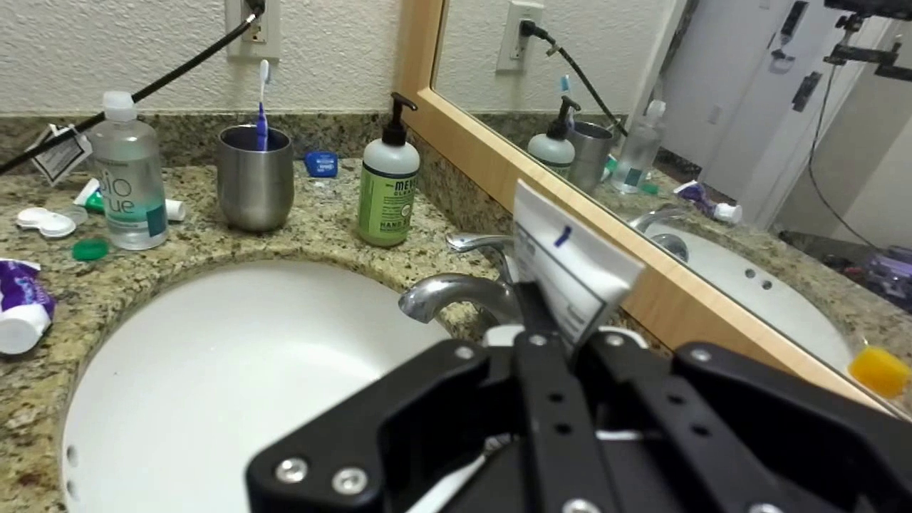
What's the cup at pixel (254, 177)'s width? Around 0.084 m
If you stretched a string from the faucet at pixel (444, 289) straight to the cup at pixel (254, 177), how long would it be? Around 0.270 m
The cup at pixel (254, 177) length? Around 0.125 m
I'm wondering how far the white tube at pixel (584, 273) is from the soap bottle at pixel (390, 162). Around 0.491 m
